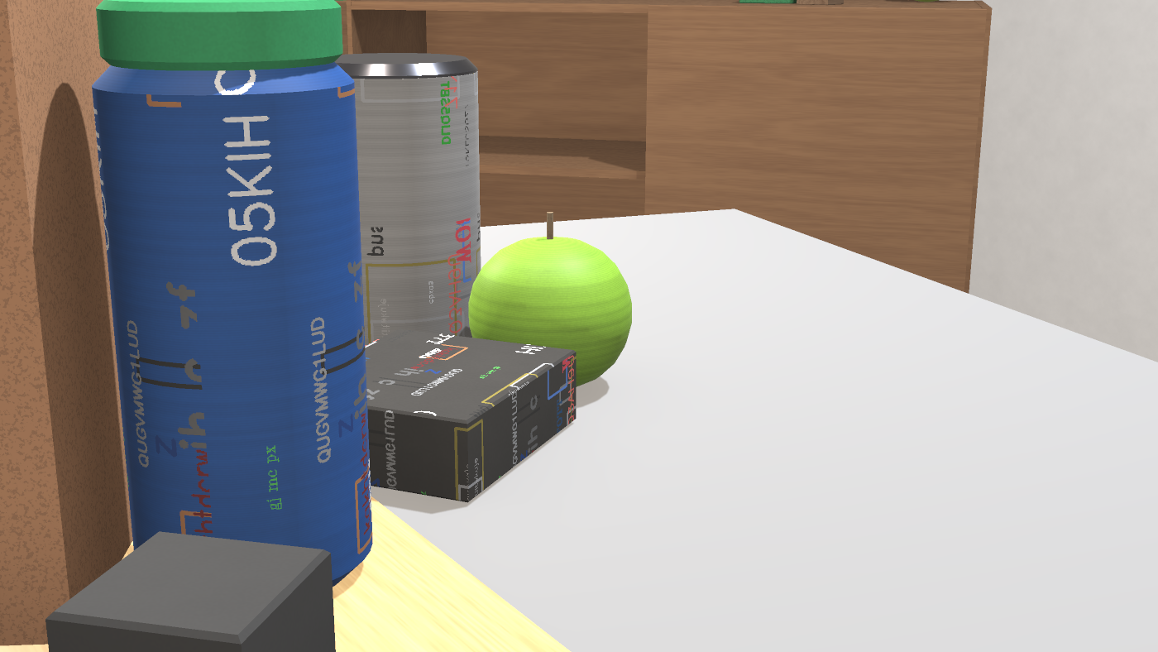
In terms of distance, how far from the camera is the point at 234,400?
0.322m

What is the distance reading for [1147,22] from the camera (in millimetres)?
2923

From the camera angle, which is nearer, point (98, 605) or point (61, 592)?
point (98, 605)

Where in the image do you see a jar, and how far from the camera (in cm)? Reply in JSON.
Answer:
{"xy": [236, 270], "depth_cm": 31.4}

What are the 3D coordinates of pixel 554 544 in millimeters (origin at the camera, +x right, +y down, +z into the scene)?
(-7, 62, 383)

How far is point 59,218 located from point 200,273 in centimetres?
3.8

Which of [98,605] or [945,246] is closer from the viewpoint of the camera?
[98,605]

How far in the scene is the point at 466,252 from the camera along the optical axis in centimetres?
52.6

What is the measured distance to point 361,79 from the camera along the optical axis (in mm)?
492

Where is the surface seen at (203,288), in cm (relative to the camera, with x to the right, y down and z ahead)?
(-8.7, -0.9, 31.4)

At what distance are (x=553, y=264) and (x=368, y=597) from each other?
0.176 meters

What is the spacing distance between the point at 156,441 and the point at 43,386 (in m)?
0.031

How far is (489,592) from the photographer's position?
13.89 inches

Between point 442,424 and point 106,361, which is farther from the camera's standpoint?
point 442,424

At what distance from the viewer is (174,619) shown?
25.3cm

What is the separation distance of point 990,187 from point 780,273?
2818 mm

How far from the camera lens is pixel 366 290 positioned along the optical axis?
51.3 centimetres

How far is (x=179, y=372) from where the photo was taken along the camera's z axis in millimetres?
320
